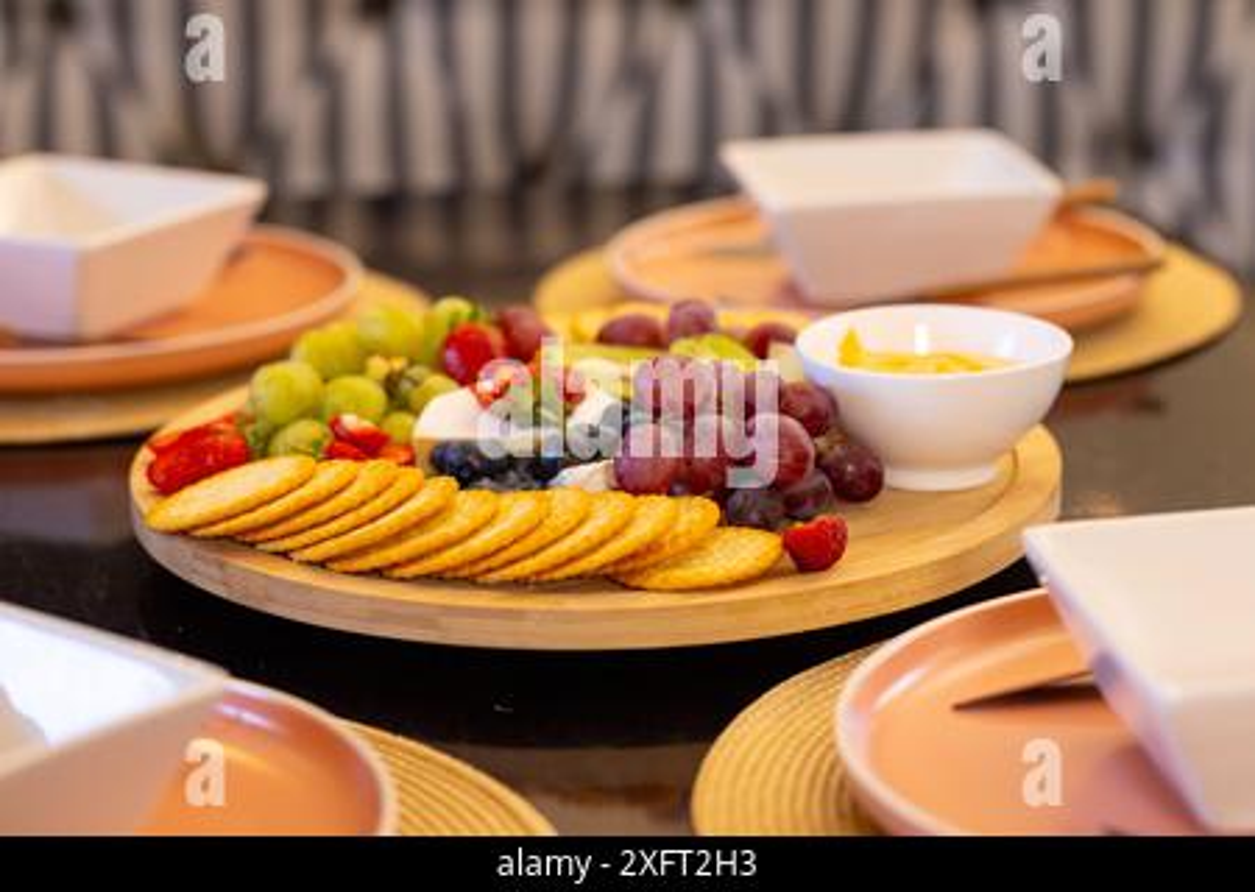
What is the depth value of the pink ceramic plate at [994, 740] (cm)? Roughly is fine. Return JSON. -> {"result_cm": 113}
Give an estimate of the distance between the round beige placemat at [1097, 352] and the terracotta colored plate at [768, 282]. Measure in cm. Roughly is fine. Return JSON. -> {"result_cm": 21}
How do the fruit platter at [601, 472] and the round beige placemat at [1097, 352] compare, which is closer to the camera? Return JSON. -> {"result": "fruit platter"}
